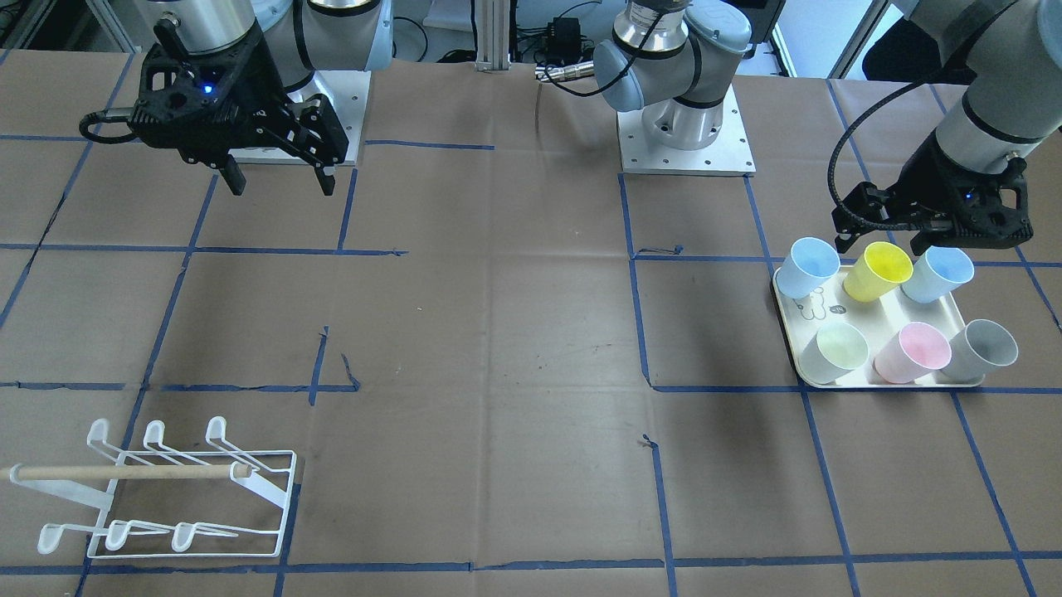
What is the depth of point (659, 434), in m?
0.832
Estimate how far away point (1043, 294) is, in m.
0.988
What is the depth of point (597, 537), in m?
0.759
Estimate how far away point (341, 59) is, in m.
0.945
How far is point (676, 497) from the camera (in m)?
0.789
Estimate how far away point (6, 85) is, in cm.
110.9
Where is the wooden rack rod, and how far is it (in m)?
(229, 470), 0.605 m
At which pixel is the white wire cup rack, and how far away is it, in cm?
(237, 518), 74.8 cm
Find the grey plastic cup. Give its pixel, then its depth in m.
(985, 344), 0.878 m
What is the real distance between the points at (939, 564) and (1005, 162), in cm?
55.0
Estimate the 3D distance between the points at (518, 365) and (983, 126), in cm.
60.8
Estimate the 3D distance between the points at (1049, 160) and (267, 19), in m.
1.469
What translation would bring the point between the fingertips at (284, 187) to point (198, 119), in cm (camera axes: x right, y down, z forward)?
1.3, -1.4, -17.5
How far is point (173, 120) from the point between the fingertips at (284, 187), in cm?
17.7
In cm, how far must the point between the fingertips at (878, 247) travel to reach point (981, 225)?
18.3
